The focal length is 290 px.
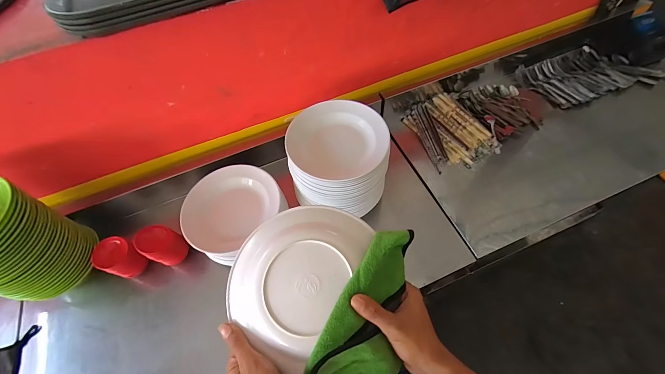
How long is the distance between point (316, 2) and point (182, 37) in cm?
26.4

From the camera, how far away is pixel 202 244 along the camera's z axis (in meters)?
0.634

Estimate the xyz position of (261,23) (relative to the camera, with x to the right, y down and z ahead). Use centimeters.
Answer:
(-13.9, -32.1, 57.3)

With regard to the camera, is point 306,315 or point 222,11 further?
point 222,11

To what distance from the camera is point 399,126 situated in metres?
0.909

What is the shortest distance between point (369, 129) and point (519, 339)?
127.4cm

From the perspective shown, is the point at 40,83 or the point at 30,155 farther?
the point at 30,155

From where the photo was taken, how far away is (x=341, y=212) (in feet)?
1.364

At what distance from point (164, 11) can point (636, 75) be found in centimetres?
134.0

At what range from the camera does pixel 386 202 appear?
2.791ft

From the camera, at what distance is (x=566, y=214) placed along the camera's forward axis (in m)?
0.729

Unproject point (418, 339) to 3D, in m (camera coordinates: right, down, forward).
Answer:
(0.099, 0.174, 0.334)

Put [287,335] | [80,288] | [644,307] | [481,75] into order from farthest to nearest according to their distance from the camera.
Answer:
[644,307] → [481,75] → [80,288] → [287,335]

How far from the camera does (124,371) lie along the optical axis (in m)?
0.596

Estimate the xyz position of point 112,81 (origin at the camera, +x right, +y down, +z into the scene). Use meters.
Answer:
(-0.428, -0.205, 0.569)

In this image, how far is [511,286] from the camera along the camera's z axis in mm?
1394

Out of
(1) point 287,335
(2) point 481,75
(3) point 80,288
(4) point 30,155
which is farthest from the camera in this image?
(2) point 481,75

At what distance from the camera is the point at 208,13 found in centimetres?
53.1

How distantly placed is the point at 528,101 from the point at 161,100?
1.020m

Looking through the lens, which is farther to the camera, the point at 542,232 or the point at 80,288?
the point at 542,232

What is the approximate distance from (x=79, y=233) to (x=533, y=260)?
1768mm

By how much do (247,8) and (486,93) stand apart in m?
0.739

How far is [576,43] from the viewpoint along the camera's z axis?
1094 mm
